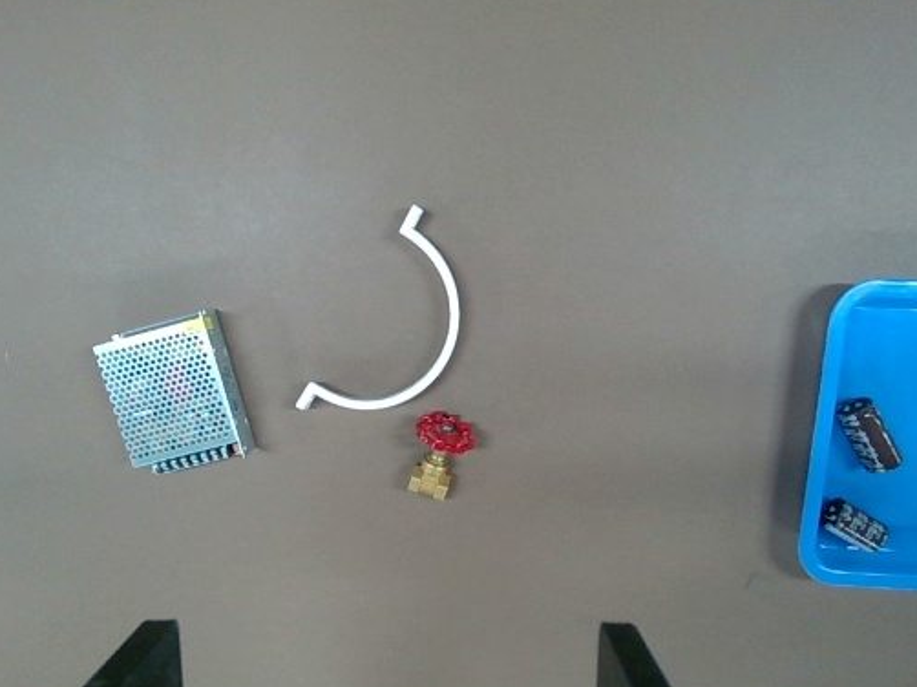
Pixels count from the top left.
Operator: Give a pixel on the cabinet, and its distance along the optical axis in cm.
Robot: I don't see a cabinet.
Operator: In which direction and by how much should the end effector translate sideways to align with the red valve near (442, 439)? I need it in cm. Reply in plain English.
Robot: Estimate: 1.8 cm to the right.
